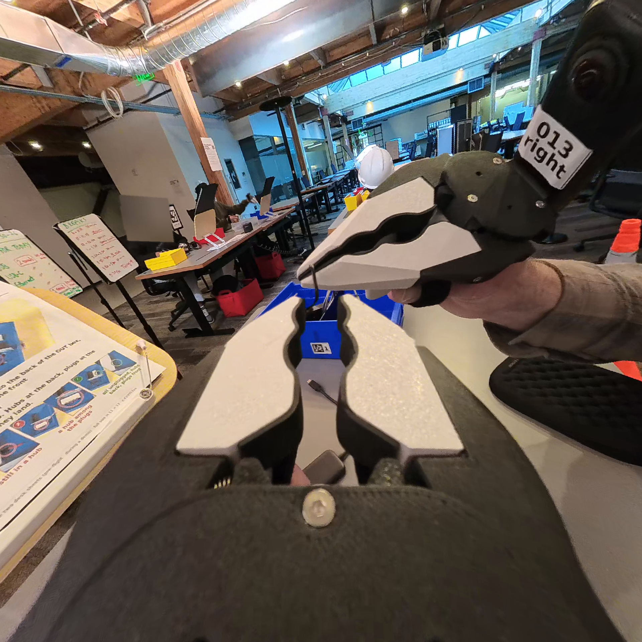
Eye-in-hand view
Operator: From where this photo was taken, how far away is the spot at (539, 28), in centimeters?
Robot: Its depth is about 491.3 cm.
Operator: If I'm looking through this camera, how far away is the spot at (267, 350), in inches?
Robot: Somewhere near 3.6 in.
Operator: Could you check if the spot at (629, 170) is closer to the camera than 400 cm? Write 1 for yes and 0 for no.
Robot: 1
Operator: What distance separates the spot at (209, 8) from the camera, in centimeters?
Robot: It's about 284.1 cm away.
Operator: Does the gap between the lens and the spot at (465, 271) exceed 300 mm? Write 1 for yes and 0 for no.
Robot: 0
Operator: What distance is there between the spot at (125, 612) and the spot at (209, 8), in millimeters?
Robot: About 4505 mm.
